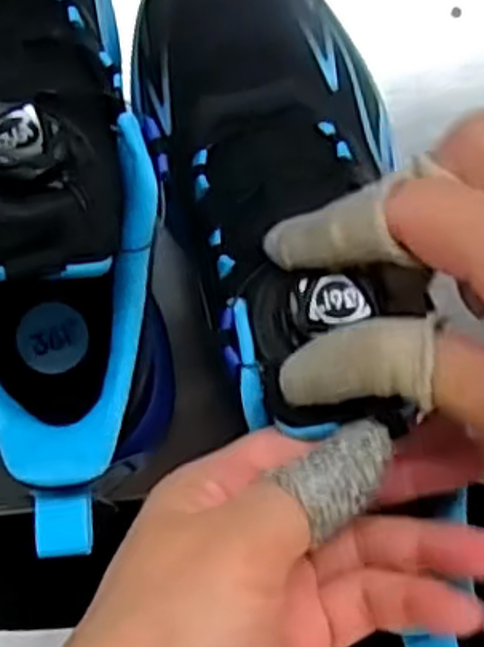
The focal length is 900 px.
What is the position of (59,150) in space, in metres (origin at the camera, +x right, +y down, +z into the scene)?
(-0.051, -0.048, 0.252)

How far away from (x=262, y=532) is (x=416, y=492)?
0.073 meters

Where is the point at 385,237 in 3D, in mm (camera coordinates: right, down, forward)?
(36, -22, 241)

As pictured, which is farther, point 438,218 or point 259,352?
point 259,352

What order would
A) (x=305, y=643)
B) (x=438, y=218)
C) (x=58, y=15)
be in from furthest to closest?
(x=58, y=15) > (x=305, y=643) > (x=438, y=218)

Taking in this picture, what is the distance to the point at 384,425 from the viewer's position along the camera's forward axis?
25.9 cm

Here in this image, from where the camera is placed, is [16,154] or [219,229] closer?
[16,154]

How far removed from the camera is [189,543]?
22.0cm

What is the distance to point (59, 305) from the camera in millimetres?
331

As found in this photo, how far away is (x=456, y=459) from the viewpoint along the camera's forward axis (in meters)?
0.277

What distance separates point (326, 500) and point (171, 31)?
0.583 feet

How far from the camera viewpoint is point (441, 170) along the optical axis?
0.803 ft

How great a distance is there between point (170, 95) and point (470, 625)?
19.7 centimetres

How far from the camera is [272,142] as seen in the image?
11.78 inches

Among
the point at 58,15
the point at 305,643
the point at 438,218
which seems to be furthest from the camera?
the point at 58,15

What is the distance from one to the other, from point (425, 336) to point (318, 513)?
0.054m

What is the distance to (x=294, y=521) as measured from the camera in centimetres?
23.2

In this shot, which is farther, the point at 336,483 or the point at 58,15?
the point at 58,15

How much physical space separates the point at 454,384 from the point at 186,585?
8.7 centimetres

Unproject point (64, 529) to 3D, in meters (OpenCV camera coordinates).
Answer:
(-0.051, 0.060, 0.255)

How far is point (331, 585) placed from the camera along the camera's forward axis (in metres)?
0.261

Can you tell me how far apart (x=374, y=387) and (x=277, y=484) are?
37mm

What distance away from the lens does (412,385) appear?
242mm
